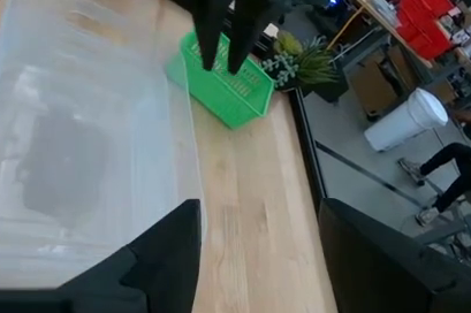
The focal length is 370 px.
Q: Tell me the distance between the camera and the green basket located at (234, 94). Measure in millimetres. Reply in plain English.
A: 501 mm, roughly.
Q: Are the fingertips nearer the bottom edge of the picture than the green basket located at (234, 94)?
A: Yes.
